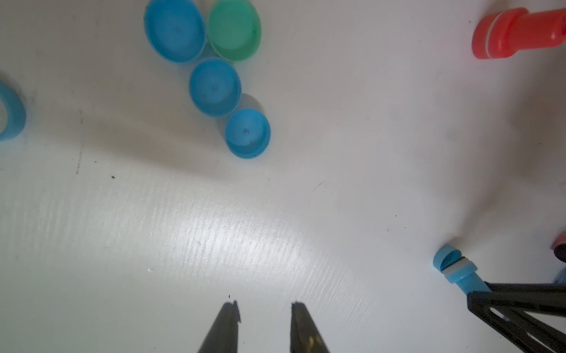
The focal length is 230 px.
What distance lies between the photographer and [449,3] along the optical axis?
156 millimetres

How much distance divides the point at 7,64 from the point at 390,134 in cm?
20.8

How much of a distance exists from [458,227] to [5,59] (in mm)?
329

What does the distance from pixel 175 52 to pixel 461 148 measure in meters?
0.218

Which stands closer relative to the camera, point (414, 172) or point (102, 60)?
point (102, 60)

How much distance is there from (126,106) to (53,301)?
0.380 feet

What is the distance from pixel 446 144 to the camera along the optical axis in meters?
0.194

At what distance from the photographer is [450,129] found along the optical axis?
19.0 cm

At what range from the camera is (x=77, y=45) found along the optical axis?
96 mm

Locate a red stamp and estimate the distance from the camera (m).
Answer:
[523, 30], 0.152 m

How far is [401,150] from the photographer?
179 millimetres

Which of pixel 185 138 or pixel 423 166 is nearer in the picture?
pixel 185 138

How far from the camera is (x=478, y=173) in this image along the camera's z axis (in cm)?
21.9

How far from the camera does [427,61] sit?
0.536ft

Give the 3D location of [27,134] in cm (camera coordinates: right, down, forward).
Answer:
(-11.7, -1.8, 9.7)

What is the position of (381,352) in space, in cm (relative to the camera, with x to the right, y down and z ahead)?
(10.5, 18.0, 25.7)

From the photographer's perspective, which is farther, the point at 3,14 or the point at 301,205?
the point at 301,205

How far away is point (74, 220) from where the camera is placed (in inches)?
4.50
